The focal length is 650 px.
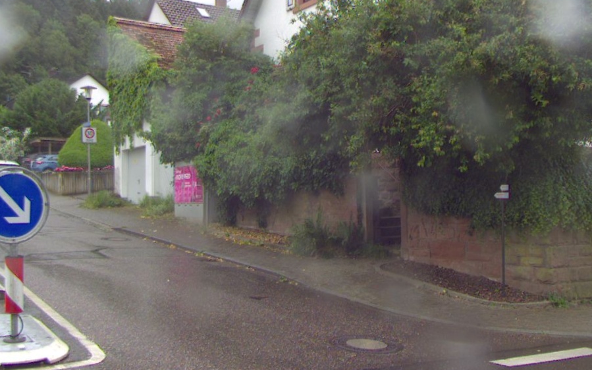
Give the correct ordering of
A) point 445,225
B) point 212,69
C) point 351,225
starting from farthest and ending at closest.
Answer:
point 212,69
point 351,225
point 445,225

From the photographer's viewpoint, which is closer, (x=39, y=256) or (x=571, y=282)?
(x=39, y=256)

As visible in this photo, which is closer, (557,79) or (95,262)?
(95,262)

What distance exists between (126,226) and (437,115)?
4.77 metres

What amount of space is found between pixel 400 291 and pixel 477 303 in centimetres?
109

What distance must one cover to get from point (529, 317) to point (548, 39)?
3609mm

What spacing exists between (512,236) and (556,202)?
86 cm

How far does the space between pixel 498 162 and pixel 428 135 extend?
4.23 feet

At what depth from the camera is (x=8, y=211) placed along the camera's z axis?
5806 mm

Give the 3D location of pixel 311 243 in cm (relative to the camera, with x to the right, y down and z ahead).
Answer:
(28, 111, 1281)

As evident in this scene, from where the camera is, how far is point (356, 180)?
1316 centimetres

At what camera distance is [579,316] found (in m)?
8.69

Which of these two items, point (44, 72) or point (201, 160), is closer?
point (44, 72)

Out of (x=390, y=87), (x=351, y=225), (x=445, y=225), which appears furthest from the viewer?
(x=351, y=225)

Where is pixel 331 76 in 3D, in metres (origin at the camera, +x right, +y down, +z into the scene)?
(0.56, -1.68, 10.54)

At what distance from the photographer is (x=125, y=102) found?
81.4 feet

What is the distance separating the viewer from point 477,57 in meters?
8.77

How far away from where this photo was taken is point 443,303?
29.6 feet

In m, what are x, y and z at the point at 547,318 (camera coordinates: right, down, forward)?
(3.20, 1.65, 8.49)

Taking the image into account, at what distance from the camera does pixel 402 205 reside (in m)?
12.1

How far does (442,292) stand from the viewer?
9.76 metres

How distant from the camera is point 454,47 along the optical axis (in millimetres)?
9830

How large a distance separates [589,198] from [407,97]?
332 centimetres
